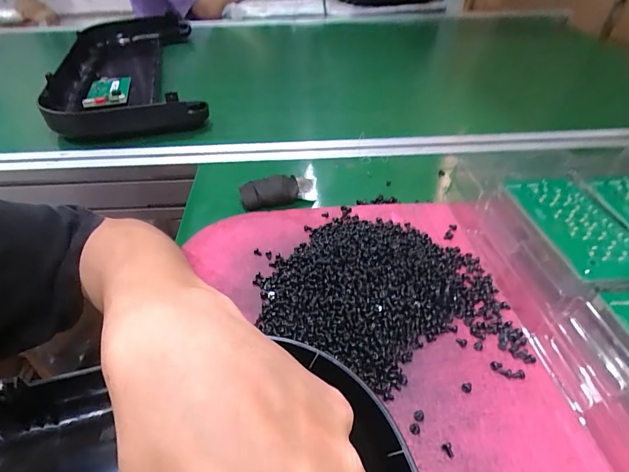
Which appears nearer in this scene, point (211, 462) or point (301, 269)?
point (211, 462)

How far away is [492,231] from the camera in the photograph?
1.020 feet

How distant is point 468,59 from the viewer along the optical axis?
1.035 metres

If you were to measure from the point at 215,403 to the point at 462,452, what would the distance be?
0.145 metres

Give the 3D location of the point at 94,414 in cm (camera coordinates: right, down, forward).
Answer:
(-11.7, 9.5, 18.9)

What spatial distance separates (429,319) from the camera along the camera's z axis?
25.3 cm

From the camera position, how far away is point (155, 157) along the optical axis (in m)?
0.428

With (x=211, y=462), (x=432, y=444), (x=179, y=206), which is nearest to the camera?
(x=211, y=462)

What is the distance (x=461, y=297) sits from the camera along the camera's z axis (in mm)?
266

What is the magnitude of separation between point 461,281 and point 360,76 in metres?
0.761

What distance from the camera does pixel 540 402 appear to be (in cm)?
21.8

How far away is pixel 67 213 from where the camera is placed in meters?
0.276

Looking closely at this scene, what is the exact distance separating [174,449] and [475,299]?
221 millimetres

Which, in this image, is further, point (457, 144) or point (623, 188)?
point (457, 144)

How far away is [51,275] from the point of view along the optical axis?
248mm

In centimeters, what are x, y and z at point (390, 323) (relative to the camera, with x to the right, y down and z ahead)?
(4.8, 5.7, 24.6)

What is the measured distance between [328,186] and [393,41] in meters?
0.669

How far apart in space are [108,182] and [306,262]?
30.3cm

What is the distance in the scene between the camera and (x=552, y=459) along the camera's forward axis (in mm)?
198

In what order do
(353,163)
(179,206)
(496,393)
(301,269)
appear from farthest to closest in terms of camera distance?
(179,206), (353,163), (301,269), (496,393)

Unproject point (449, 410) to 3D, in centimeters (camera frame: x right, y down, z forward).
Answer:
(7.4, 9.7, 21.3)

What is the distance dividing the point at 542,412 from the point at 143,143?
47.0 centimetres
